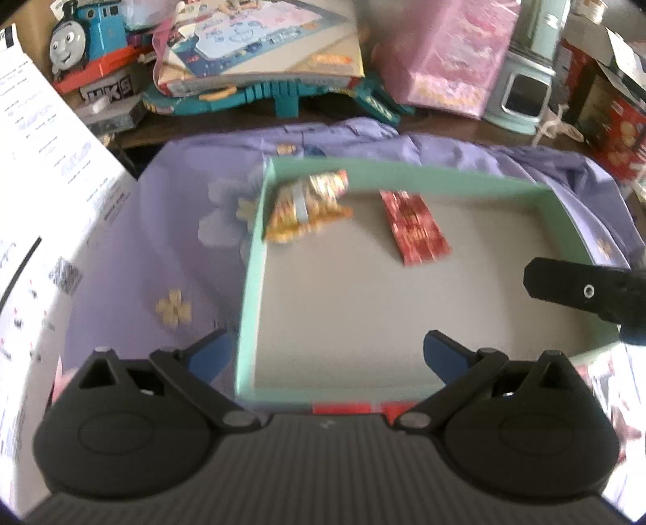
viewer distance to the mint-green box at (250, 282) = 8.9 in
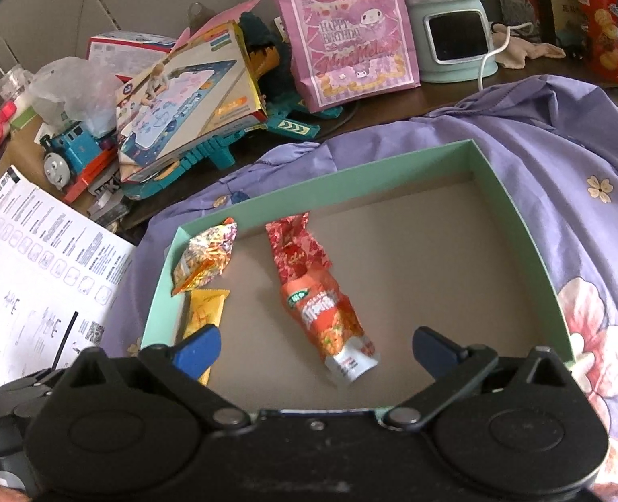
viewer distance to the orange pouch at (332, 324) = 9.8 in
